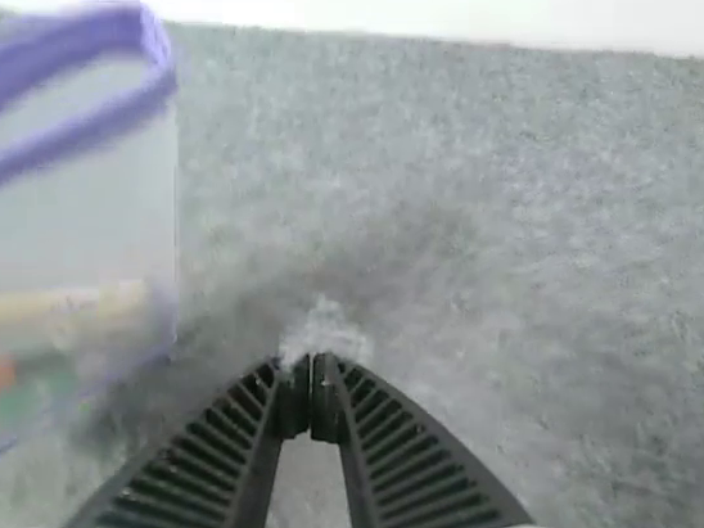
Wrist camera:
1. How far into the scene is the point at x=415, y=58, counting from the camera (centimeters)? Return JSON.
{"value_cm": 49.7}
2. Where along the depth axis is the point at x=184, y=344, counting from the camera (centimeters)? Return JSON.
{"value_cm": 37.1}
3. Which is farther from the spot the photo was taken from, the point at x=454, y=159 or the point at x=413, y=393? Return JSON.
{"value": "point at x=454, y=159"}
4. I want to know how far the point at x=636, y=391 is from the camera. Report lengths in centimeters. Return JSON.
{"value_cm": 31.9}
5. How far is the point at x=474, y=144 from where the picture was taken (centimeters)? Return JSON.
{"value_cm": 43.5}
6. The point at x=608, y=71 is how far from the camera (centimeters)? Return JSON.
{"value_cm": 46.2}
